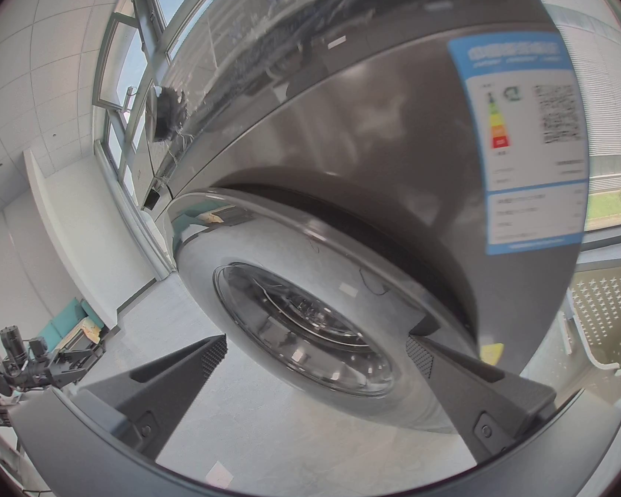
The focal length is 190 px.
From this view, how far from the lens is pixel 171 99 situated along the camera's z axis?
12.9 cm

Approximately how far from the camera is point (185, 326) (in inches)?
44.65

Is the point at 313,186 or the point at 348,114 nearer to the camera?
the point at 348,114

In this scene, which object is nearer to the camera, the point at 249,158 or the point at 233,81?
the point at 233,81

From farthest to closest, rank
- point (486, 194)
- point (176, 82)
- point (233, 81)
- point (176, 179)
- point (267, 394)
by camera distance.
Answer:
point (267, 394)
point (176, 179)
point (176, 82)
point (233, 81)
point (486, 194)

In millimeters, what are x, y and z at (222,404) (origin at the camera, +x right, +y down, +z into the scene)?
(-385, 687, 659)

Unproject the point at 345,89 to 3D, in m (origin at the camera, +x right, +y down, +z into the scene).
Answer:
(0.018, -0.081, 0.078)

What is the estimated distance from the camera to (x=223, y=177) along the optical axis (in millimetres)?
158

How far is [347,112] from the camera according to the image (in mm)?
86

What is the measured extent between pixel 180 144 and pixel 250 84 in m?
0.11

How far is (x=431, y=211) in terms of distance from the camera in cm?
9.4

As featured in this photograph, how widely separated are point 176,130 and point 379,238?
208mm

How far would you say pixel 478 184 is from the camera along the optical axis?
7.3cm

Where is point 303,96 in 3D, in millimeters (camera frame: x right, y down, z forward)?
(-4, -84, 89)

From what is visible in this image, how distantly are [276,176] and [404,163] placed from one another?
8.6cm

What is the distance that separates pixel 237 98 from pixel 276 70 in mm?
36

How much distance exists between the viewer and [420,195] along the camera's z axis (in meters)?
0.09

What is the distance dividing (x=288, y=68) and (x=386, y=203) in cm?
9.6

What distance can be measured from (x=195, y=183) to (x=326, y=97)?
167mm

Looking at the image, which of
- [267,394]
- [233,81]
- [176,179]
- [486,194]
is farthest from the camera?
[267,394]

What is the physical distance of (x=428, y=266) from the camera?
113mm

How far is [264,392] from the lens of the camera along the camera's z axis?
668 mm
